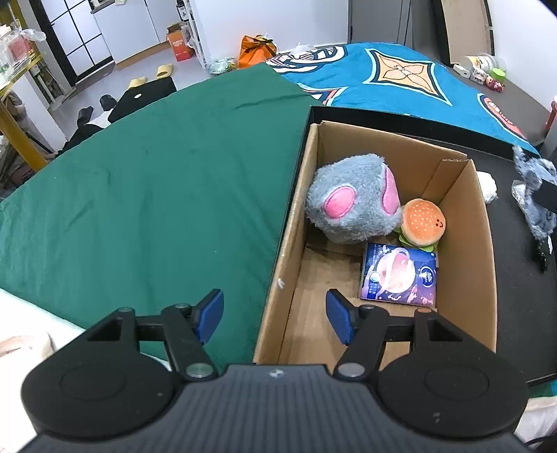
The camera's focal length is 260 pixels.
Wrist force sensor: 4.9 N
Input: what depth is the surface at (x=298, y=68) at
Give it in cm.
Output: Approx. 46.3 centimetres
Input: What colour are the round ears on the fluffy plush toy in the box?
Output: The ears are pink.
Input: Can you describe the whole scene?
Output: An open cardboard box sits on a table, holding a fluffy plush toy, a round orange item and a small packet. A large plain cloth lies to the left and a cartoon-print cloth lies behind the box. The dark gripper is at the bottom of the view, with a room floor and some clutter in the background.
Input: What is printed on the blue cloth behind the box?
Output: It has a cartoon-style print that includes a tan star shape with dark outlines.
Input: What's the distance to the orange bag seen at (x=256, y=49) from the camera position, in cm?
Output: Approx. 107.4 centimetres
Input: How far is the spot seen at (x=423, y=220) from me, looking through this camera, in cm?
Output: Approx. 21.5 centimetres
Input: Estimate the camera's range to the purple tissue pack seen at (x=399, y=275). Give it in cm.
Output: Approx. 20.4 centimetres
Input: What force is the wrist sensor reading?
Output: 4.9 N
